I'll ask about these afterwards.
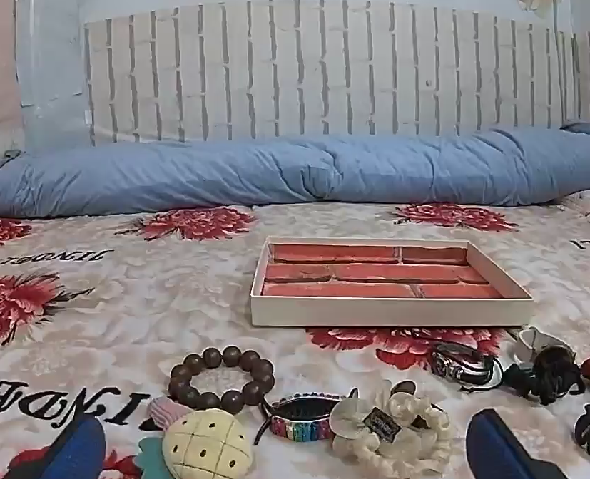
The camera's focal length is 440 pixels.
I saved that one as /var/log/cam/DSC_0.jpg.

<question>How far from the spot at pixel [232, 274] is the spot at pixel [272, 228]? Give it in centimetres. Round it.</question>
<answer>approx. 26 cm</answer>
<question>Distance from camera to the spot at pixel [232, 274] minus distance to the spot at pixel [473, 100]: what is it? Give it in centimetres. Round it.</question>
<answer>approx. -85 cm</answer>
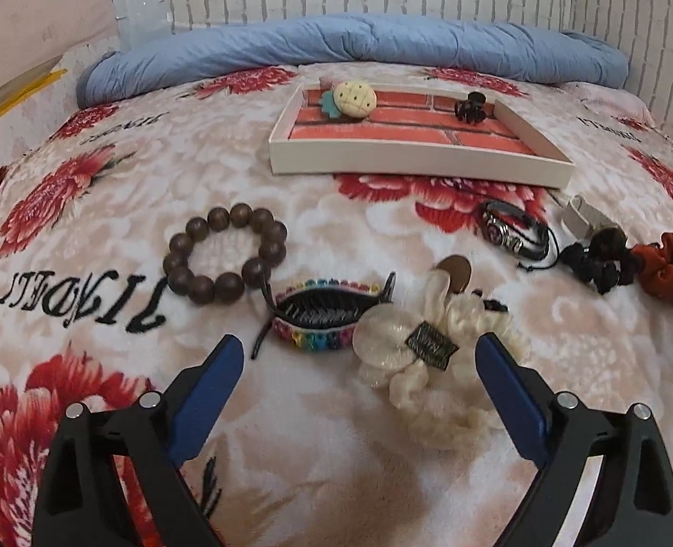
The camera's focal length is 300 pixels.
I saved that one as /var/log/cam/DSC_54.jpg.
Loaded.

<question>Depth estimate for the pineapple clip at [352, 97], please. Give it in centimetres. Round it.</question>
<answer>approx. 35 cm</answer>
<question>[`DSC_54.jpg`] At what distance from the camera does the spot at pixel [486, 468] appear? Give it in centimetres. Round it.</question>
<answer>approx. 11 cm</answer>
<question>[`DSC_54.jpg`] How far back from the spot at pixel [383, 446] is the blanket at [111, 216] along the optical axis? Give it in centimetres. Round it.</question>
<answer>approx. 13 cm</answer>
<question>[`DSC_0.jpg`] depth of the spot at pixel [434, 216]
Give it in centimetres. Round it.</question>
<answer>approx. 99 cm</answer>
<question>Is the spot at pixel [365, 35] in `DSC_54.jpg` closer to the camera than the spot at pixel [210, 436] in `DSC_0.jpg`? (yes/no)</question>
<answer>no</answer>
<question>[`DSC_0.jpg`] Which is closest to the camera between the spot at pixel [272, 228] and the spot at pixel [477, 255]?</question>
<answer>the spot at pixel [477, 255]</answer>
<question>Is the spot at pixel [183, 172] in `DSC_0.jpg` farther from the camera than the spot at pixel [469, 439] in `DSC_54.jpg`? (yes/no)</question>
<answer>yes</answer>
